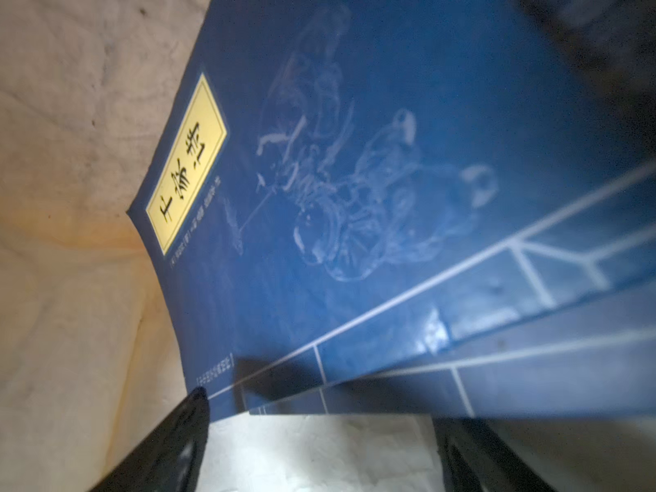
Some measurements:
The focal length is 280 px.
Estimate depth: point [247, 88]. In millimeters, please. I'd say 90 millimeters.
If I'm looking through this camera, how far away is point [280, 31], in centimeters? Somewhere near 7.7 centimeters.
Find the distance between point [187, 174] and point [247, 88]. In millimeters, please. Best guess: 52 millimeters.
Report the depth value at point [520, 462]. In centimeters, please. The camera is 6.5 centimeters from point [520, 462].
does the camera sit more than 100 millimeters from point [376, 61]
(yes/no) No
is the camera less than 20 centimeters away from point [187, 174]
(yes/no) Yes
